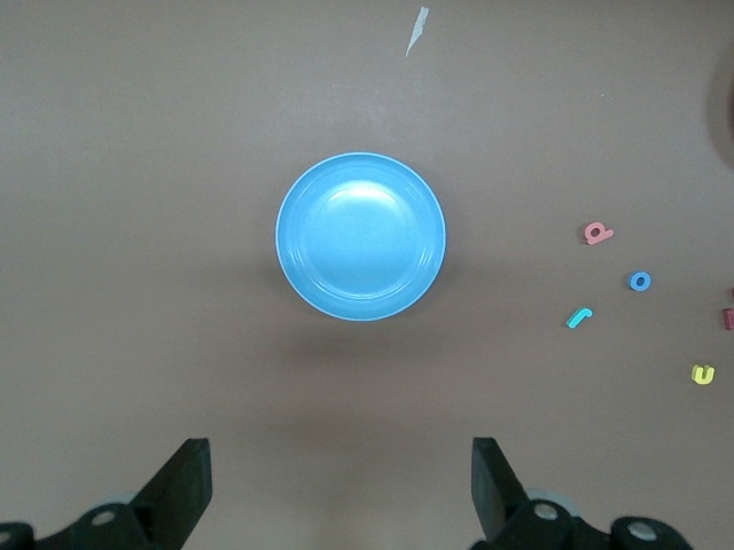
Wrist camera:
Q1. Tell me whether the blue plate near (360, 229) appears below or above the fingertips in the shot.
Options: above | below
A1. above

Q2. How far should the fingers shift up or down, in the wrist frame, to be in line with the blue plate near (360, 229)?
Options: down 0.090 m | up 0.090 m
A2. up 0.090 m

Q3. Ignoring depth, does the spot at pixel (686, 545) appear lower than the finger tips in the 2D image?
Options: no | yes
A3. yes

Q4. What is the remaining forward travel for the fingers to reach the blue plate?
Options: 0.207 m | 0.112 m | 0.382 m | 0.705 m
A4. 0.382 m

